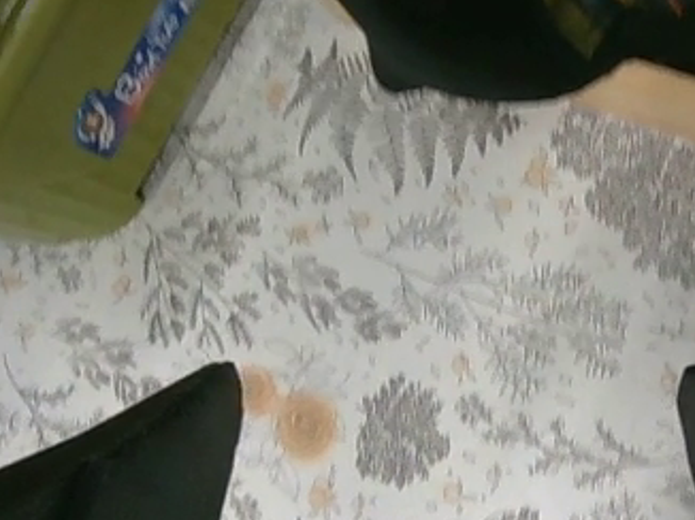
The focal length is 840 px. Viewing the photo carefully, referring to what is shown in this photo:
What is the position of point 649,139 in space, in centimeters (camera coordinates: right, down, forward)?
(17.2, -6.9, 45.9)

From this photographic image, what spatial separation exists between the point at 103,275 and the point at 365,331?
0.19 metres

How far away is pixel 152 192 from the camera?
578 mm

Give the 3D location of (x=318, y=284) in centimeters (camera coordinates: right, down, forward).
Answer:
(-1.6, 1.5, 52.0)

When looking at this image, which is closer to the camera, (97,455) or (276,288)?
(97,455)

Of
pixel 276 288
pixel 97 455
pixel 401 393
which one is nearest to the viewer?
pixel 97 455

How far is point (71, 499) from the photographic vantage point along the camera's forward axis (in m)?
0.09

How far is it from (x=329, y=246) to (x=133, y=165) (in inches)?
5.23

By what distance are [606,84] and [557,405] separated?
177 millimetres

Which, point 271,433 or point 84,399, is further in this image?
point 84,399

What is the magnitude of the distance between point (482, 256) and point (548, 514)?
150 mm

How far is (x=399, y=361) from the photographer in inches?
19.35

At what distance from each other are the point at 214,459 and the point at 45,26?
343 millimetres

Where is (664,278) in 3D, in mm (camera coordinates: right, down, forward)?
(175, 10, 443)

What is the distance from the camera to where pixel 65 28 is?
435 mm

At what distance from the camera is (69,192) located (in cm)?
50.6

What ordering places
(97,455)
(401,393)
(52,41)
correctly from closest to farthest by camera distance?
(97,455), (52,41), (401,393)

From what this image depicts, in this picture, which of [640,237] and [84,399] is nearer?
[640,237]

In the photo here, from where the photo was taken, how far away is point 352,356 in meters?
0.50

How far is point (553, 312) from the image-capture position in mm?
463

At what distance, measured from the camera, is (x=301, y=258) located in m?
0.53

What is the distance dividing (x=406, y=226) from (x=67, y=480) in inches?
16.53

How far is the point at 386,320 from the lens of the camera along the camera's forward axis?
0.50m
